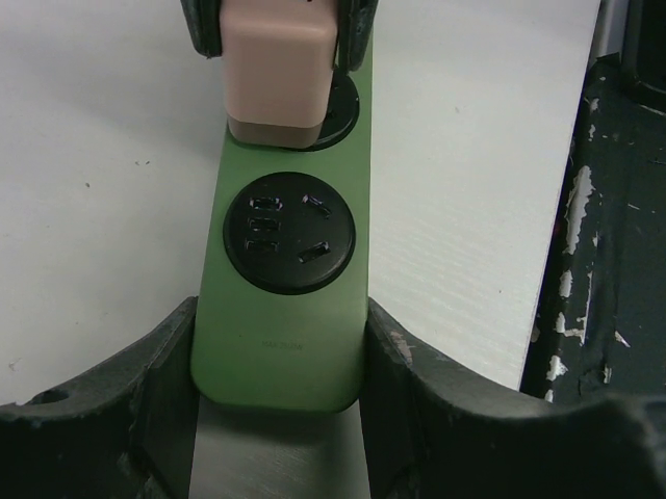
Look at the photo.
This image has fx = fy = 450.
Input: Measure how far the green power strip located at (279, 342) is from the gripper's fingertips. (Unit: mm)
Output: 35 mm
